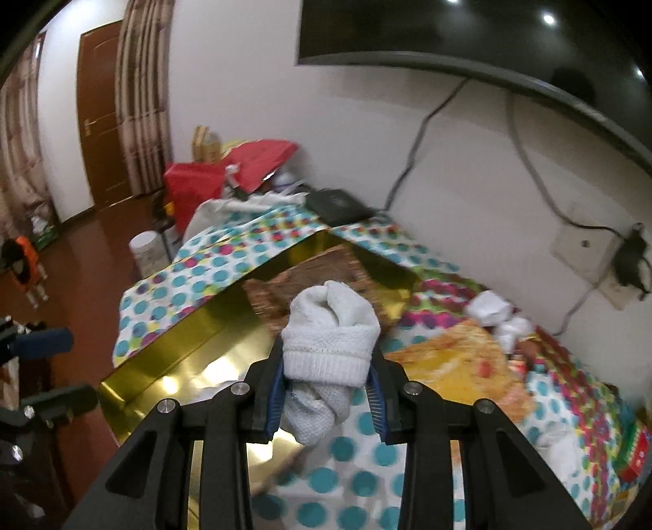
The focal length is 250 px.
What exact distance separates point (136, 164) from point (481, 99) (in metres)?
2.76

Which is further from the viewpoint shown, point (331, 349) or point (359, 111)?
point (359, 111)

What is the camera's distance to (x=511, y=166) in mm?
263

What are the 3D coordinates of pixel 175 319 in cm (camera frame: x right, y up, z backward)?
(-18.5, -5.2, -26.8)

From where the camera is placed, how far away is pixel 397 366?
96 millimetres

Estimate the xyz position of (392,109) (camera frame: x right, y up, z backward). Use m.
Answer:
(0.120, 0.300, -0.367)

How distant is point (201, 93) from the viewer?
958 mm

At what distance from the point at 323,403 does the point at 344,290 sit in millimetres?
50

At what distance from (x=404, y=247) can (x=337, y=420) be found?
14.69 inches

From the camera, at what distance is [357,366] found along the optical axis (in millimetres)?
90

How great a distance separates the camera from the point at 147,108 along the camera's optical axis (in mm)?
1544

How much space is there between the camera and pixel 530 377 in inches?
9.05

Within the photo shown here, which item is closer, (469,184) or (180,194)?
(469,184)

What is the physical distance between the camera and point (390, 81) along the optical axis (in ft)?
1.11

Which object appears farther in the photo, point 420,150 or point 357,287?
point 420,150

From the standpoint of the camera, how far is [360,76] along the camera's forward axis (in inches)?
14.71
